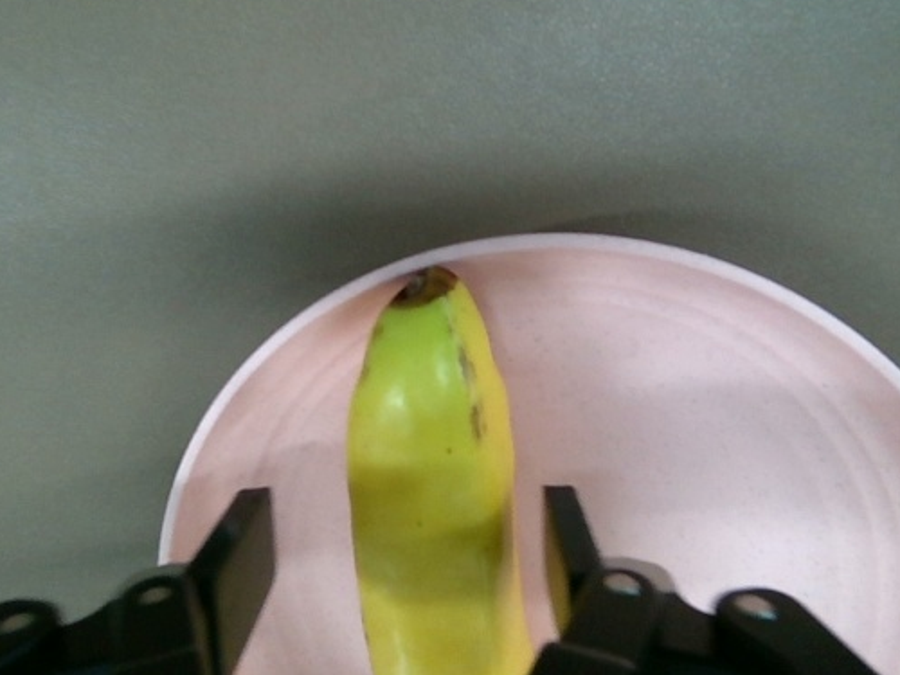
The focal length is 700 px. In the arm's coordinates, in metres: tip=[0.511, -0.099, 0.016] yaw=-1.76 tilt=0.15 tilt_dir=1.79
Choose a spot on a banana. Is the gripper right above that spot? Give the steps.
Banana: pixel (432, 504)
Where the gripper would land: (406, 517)
Gap right in the image ≈ 0.009 m
Gap up in the image ≈ 0.013 m
Image right, in the arm's axes = (cos(yaw), sin(yaw)) = (cos(-1.76), sin(-1.76)) = (-0.188, -0.982)
Image up, in the arm's axes = (-sin(yaw), cos(yaw)) = (0.982, -0.188)
Move = gap right × image right + gap up × image up = 0.009 × (-0.188, -0.982) + 0.013 × (0.982, -0.188) = (0.011, -0.011) m
Target = tip + move = (0.511, -0.099) + (0.011, -0.011) = (0.522, -0.110) m
Distance to move = √(0.011² + (-0.011)²) = 0.016 m
Lined up (within 0.02 m)? 0.016 < 0.02, so yes
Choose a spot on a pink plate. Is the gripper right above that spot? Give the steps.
Pink plate: pixel (737, 423)
Where the gripper would land: (406, 517)
Gap right in the image ≈ 0.078 m
Gap up in the image ≈ 0.019 m
Image right, in the arm's axes = (cos(yaw), sin(yaw)) = (cos(-1.76), sin(-1.76)) = (-0.188, -0.982)
Image up, in the arm's axes = (-sin(yaw), cos(yaw)) = (0.982, -0.188)
Move = gap right × image right + gap up × image up = 0.078 × (-0.188, -0.982) + 0.019 × (0.982, -0.188) = (0.004, -0.080) m
Target = tip + move = (0.511, -0.099) + (0.004, -0.080) = (0.515, -0.179) m
Distance to move = √(0.004² + (-0.080)²) = 0.080 m
Lined up (within 0.02 m)? 0.080 ≥ 0.02, so no
